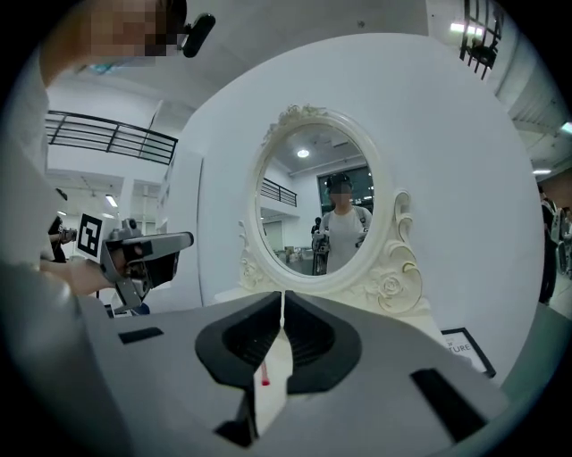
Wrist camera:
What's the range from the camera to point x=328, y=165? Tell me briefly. Along the camera's viewing axis, point x=328, y=165 is 43.6cm out.
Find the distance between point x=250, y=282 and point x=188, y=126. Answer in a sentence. The segment joining point x=250, y=282 and point x=188, y=126 has a length of 298.2cm.
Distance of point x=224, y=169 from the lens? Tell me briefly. The distance between the lens and point x=224, y=169 is 78.4cm.
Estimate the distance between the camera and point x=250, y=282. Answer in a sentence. Relative to the camera, point x=250, y=282 sits at a depth of 53.6cm.
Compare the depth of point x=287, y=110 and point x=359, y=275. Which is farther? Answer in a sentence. Out of point x=287, y=110 and point x=359, y=275, the one further from the camera is point x=287, y=110.
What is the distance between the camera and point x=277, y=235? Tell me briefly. Measured from the camera, point x=277, y=235 is 54.0cm away.
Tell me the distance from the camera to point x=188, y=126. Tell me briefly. The picture puts point x=188, y=126 at a depth of 183.4cm.
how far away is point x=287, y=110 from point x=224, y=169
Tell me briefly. The straight-line distance between point x=224, y=169 and point x=287, y=110 is 53.6cm.
